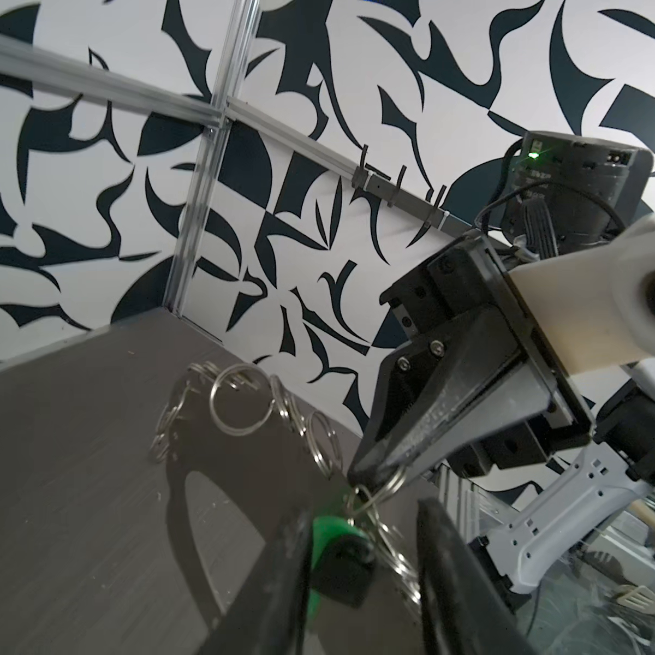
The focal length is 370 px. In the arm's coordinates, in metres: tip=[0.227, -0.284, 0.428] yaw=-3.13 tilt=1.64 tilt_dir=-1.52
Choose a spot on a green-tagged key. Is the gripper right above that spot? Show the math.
Green-tagged key: at (335, 539)
Going straight down, the gripper lands: below the picture
Error right in the picture ≈ -0.002 m
Error up in the picture ≈ 0.005 m
Picture right, in the arm's axes = (cos(yaw), sin(yaw)) = (cos(-3.13), sin(-3.13)) = (-1.000, -0.012)
Picture up, in the arm's axes = (-sin(yaw), cos(yaw)) = (0.012, -1.000)
Move = error right × picture right + error up × picture up = -0.002 × (-1.000, -0.012) + 0.005 × (0.012, -1.000) = (0.002, -0.005) m
New position = tip + move = (0.227, -0.284) + (0.002, -0.005) = (0.229, -0.289) m
Length of the move = √(0.002² + (-0.005)²) = 0.005 m
Lined up (within 0.02 m)? 0.005 < 0.02, so yes
